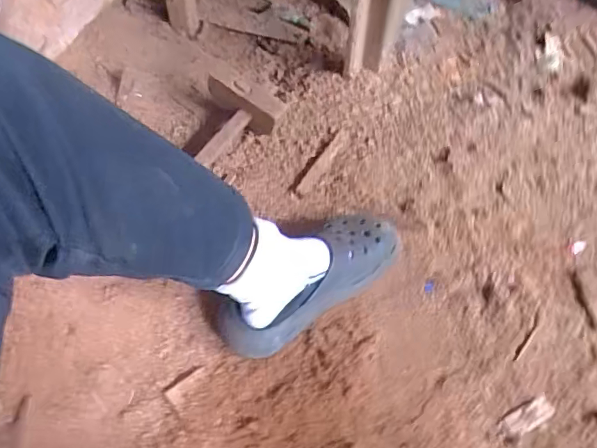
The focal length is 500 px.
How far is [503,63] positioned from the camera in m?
0.950

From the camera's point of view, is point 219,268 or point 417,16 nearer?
point 219,268

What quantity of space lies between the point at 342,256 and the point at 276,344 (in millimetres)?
131

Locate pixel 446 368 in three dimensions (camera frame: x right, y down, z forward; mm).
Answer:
(181, 177, 613)

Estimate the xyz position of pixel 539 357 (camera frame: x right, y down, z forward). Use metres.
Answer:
(0.304, 0.168, 0.632)

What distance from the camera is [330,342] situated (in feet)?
2.018

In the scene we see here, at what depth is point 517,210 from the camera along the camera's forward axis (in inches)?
29.56

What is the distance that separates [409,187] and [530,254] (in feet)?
0.645

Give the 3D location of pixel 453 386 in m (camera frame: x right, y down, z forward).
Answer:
(0.186, 0.194, 0.599)

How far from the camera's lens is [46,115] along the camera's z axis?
0.298 meters

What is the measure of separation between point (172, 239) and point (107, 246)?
5.7cm

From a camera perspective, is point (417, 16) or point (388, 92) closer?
point (388, 92)

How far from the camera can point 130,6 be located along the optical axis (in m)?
1.016

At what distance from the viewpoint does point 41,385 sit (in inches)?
22.85

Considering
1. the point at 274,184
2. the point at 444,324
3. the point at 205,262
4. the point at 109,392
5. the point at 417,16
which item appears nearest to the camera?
the point at 205,262

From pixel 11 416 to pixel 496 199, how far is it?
0.702 meters

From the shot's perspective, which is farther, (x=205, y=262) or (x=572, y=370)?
(x=572, y=370)

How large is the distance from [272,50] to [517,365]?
0.704 meters

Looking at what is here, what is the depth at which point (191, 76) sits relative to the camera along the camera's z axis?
90.8cm

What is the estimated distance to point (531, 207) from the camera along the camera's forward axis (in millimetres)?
758

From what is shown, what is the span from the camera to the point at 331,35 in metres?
1.035

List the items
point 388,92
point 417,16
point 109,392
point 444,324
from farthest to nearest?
point 417,16 > point 388,92 > point 444,324 > point 109,392

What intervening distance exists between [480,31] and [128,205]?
2.910 feet
